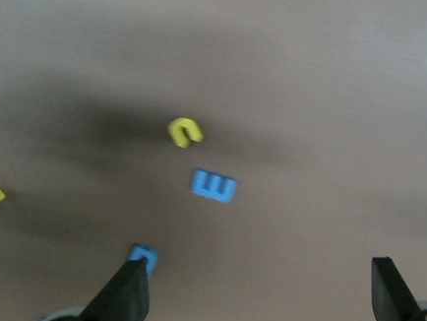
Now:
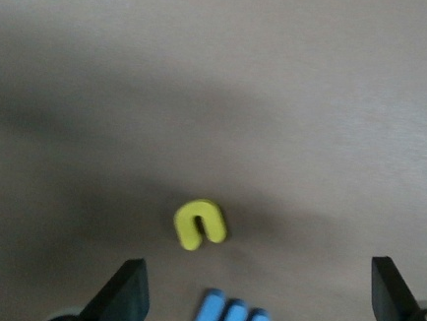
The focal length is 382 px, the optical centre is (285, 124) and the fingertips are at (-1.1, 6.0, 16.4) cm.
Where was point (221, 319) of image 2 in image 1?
[207, 184]
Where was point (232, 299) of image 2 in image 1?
[213, 173]
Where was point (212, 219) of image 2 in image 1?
[193, 129]
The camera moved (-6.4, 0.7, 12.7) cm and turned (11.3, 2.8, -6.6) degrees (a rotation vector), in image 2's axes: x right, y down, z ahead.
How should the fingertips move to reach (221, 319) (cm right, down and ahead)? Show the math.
Same point in image 1: (207, 184)
Lens distortion: small
Corrected for the turn = (207, 184) rotated by (-11.3, -2.8, 6.6) degrees = (172, 254)
Parallax in y = 254 − 319 = -65 px
Pixels from centre = 254 − 124 = 130 px
Depth = (focal length × move down − pixels from centre × move ahead) / parallax = (382 × 0.7 − 130 × 12.7) / (-65) = (267.4 − 1651) / (-65) = -1383.6 / (-65) = 21.3 cm
Right of the camera = (x − centre x) × depth / focal length = (221 − 285) × 21.3 / 382 = -3.6 cm
Down from the camera = (y − centre y) × depth / focal length = (319 − 124) × 21.3 / 382 = 10.9 cm
From the fingertips = (right, down, depth) − fingertips = (-3.6, 10.9, 21.3) − (-1.1, 6.0, 16.4) = (-2.5, 4.9, 4.9) cm
Between the fingers? no
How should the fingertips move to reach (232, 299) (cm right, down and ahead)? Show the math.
Same point in image 1: (213, 173)
Lens distortion: small
Corrected for the turn = (213, 173) rotated by (-11.3, -2.8, 6.6) degrees = (180, 243)
Parallax in y = 243 − 299 = -56 px
Pixels from centre = 243 − 124 = 119 px
Depth = (focal length × move down − pixels from centre × move ahead) / parallax = (382 × 0.7 − 119 × 12.7) / (-56) = (267.4 − 1511.3) / (-56) = -1243.9 / (-56) = 22.2 cm
Right of the camera = (x − centre x) × depth / focal length = (232 − 285) × 22.2 / 382 = -3.1 cm
Down from the camera = (y − centre y) × depth / focal length = (299 − 124) × 22.2 / 382 = 10.2 cm
From the fingertips = (right, down, depth) − fingertips = (-3.1, 10.2, 22.2) − (-1.1, 6.0, 16.4) = (-2.0, 4.2, 5.8) cm
Between the fingers? no
